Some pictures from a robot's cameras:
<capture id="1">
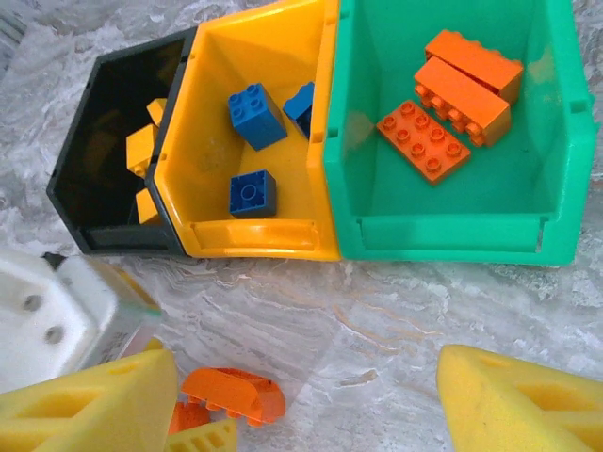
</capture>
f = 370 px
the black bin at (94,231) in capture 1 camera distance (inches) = 12.2
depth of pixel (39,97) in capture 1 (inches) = 21.1
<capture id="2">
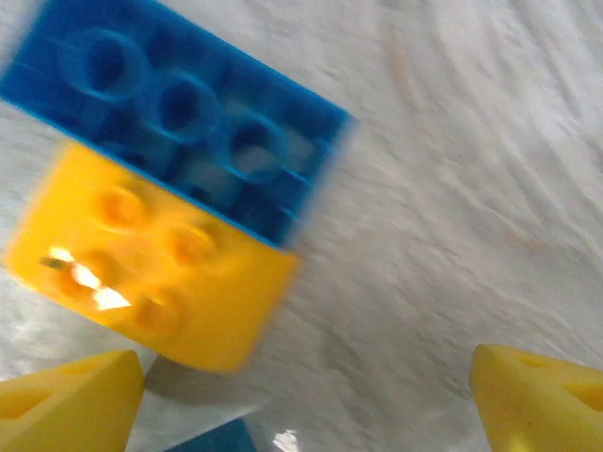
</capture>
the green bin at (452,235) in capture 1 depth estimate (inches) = 7.8
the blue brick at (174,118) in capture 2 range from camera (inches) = 3.1
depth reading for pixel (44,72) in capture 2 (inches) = 2.8
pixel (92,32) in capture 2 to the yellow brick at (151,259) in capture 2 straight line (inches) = 1.9
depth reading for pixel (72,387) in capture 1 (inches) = 2.8
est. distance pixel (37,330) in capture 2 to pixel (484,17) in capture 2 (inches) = 5.7
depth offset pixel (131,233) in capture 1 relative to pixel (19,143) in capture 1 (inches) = -8.5
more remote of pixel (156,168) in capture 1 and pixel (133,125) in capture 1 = pixel (133,125) in capture 1
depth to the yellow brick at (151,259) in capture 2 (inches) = 3.0
